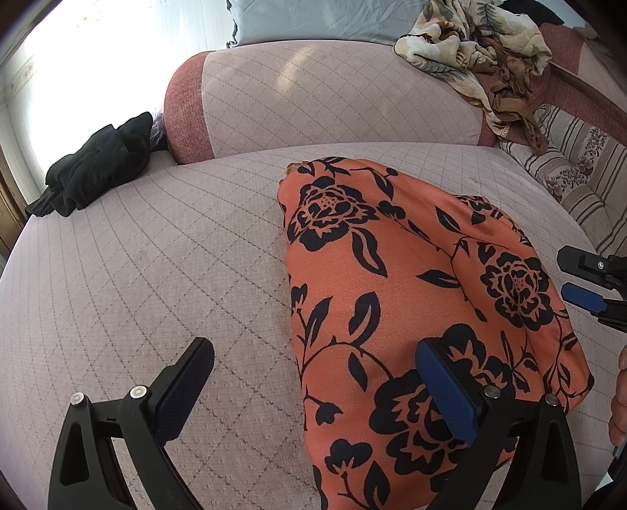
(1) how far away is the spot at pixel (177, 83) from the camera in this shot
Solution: 33.6 centimeters
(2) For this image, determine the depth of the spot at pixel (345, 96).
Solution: 38.2 centimeters
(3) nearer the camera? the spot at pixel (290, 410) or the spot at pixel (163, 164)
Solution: the spot at pixel (290, 410)
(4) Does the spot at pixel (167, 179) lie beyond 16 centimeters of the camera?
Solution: yes
